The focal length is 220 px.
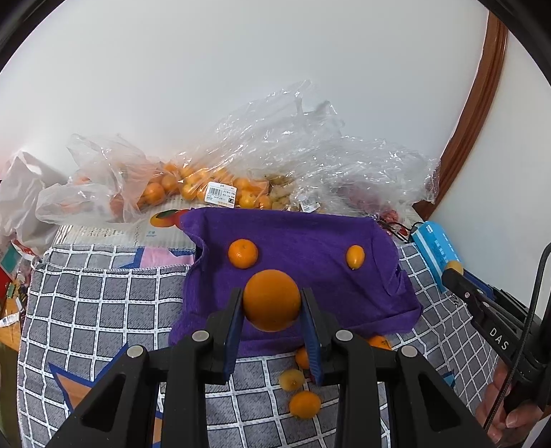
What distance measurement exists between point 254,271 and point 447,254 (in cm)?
39.5

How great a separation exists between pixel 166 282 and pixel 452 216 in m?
0.774

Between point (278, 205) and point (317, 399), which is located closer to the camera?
point (317, 399)

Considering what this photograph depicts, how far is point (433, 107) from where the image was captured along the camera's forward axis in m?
0.413

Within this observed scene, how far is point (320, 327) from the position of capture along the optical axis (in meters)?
0.078

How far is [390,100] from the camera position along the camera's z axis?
397 millimetres

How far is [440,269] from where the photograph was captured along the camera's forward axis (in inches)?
14.29

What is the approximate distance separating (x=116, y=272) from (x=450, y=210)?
2.793ft

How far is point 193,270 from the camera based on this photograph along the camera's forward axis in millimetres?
240

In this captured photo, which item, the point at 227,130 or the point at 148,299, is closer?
the point at 148,299

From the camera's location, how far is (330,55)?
319 millimetres

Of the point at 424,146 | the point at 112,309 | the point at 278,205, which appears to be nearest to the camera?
the point at 112,309

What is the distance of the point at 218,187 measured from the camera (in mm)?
370

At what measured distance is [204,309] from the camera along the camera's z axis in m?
0.219

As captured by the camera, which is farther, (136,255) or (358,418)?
(136,255)

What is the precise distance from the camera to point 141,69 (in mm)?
263

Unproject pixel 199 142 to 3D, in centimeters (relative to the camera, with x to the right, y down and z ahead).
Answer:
(-13.0, -14.2, 34.7)

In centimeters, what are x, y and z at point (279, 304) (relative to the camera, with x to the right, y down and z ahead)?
(0.2, 3.8, 10.0)

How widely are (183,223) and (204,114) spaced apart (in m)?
0.215

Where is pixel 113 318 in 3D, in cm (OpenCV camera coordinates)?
(-19.9, 11.2, 19.9)

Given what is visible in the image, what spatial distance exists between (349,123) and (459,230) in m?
0.482

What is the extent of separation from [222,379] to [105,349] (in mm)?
228

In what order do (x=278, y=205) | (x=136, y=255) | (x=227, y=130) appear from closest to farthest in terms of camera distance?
1. (x=136, y=255)
2. (x=227, y=130)
3. (x=278, y=205)
